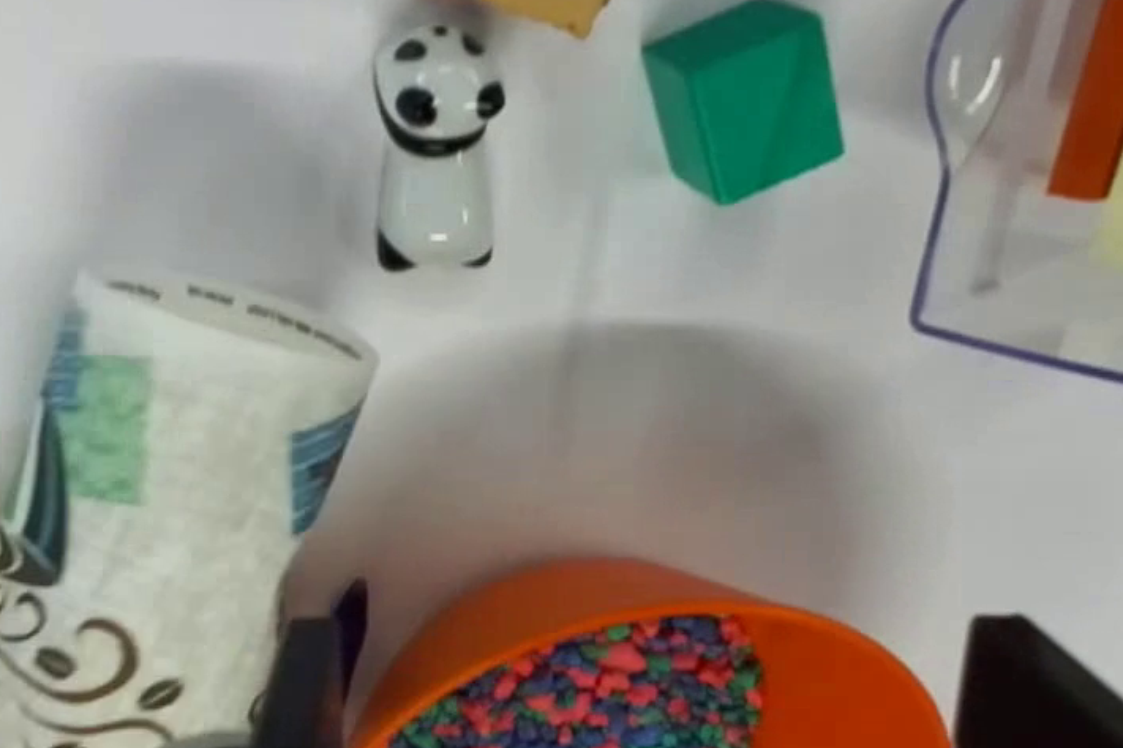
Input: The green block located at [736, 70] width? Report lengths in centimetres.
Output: 3.6 centimetres
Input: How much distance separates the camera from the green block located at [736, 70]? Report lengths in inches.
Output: 9.2 inches
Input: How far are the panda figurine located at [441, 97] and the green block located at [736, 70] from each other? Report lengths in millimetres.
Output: 60 millimetres
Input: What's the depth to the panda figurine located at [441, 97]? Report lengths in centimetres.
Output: 23.3 centimetres
